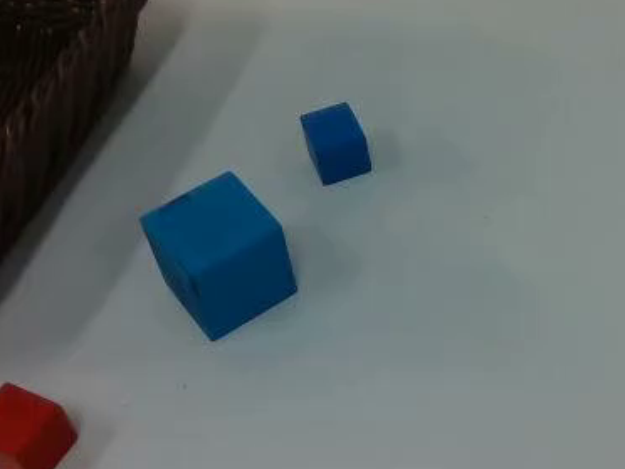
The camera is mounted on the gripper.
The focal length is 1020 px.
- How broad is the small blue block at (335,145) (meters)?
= 0.032
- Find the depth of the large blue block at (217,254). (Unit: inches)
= 18.2
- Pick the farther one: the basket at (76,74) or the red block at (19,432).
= basket
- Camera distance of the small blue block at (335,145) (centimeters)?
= 54.3
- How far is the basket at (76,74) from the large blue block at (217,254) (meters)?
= 0.147
